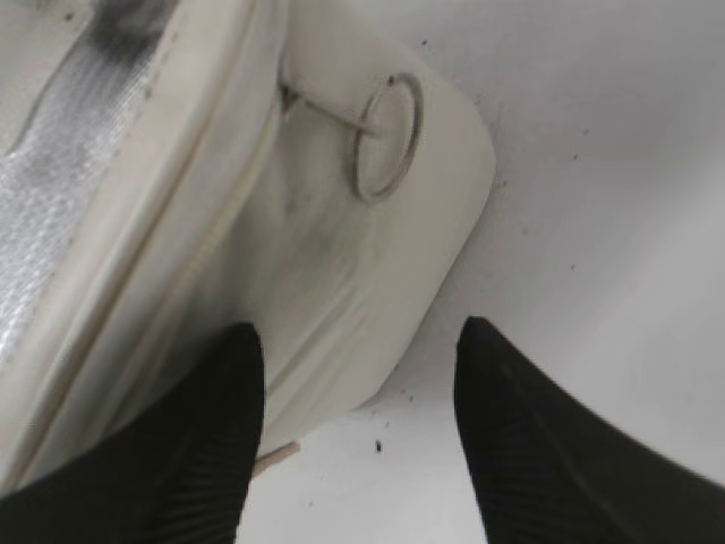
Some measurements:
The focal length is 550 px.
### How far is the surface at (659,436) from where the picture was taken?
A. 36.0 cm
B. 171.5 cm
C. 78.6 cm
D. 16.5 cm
D

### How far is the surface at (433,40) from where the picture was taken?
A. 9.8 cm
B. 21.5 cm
B

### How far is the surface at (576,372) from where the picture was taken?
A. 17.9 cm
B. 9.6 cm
A

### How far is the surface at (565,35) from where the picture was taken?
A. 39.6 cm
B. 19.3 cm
B

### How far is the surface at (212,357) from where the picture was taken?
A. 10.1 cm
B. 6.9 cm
A

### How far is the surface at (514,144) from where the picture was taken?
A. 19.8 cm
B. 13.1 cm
A

